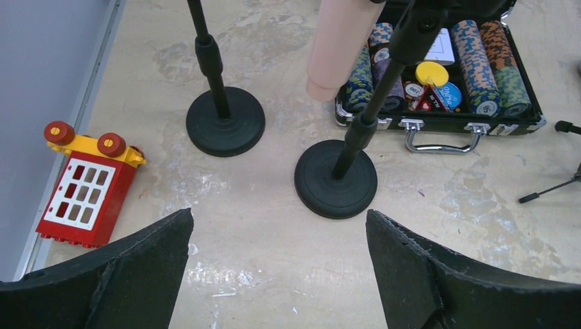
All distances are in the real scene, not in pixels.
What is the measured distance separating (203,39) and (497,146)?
0.43m

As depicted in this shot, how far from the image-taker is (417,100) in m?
0.43

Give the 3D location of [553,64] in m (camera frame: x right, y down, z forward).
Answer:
(0.452, -0.180, 0.510)

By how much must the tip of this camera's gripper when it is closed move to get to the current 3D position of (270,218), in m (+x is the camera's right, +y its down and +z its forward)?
(-0.023, 0.041, 0.222)

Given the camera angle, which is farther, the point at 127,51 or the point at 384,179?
the point at 127,51

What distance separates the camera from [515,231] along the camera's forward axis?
383 millimetres

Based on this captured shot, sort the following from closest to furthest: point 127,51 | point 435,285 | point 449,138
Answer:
point 435,285 → point 449,138 → point 127,51

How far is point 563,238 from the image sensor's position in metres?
0.38

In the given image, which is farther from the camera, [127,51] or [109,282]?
[127,51]

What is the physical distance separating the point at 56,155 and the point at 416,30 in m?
0.48

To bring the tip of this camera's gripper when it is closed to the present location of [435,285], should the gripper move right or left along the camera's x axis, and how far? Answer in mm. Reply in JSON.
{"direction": "right", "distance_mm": 46}

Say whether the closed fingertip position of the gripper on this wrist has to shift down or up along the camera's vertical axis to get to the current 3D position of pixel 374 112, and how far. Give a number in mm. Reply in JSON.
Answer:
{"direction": "up", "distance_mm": 70}

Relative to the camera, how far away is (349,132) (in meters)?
0.28

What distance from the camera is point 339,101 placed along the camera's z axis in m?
0.40

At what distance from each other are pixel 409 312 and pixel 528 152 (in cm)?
46.5

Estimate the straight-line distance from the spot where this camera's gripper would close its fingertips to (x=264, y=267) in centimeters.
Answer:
22.1

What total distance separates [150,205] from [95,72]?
0.834ft

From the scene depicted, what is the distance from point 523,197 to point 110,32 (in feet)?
2.25

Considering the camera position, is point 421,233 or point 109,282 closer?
point 109,282

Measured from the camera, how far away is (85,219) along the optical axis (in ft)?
1.06

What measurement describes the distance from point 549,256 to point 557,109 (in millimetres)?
248

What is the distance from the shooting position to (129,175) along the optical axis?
0.36 meters

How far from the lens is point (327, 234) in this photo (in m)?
0.37

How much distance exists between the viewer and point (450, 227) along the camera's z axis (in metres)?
0.38

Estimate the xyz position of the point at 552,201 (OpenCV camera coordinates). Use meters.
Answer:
(0.357, 0.047, 0.404)

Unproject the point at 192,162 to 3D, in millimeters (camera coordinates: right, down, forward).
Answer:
(-137, -7, 395)

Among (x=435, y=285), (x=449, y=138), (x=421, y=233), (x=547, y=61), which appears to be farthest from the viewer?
(x=547, y=61)
